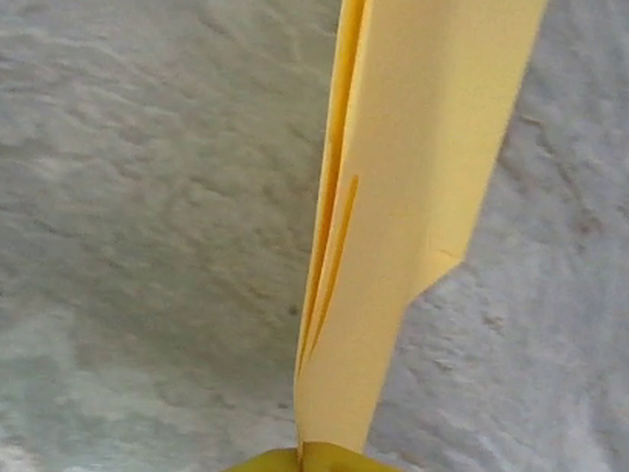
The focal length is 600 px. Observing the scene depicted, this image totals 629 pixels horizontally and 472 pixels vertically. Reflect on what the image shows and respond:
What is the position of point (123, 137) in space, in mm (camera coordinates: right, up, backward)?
(-36, 19, -113)

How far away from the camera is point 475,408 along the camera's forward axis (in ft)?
0.604

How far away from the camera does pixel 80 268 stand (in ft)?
0.368

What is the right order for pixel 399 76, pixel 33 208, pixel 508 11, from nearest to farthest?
pixel 33 208 → pixel 399 76 → pixel 508 11

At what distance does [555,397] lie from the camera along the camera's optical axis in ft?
0.679

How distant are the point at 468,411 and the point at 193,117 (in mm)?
122

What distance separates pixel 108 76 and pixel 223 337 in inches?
2.33

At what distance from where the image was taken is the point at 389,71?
0.131 metres

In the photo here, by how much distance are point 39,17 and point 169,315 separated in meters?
0.061

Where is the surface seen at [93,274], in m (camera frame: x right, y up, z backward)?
(-0.043, -0.007, -0.114)

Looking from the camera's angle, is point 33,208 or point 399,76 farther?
point 399,76

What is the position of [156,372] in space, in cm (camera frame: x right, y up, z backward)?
(-3.3, -2.9, -12.4)

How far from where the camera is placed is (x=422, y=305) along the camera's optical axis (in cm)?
16.4

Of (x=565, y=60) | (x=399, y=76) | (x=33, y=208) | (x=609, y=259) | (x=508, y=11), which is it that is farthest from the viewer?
(x=609, y=259)

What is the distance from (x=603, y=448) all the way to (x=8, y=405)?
214mm

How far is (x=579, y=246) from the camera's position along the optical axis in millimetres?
200

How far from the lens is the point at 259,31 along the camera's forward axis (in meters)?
0.125

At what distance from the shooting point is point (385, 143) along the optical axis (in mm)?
135

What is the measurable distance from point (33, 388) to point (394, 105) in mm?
95

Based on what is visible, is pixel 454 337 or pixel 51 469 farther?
pixel 454 337

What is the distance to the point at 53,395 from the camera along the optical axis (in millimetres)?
113

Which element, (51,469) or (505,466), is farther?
(505,466)
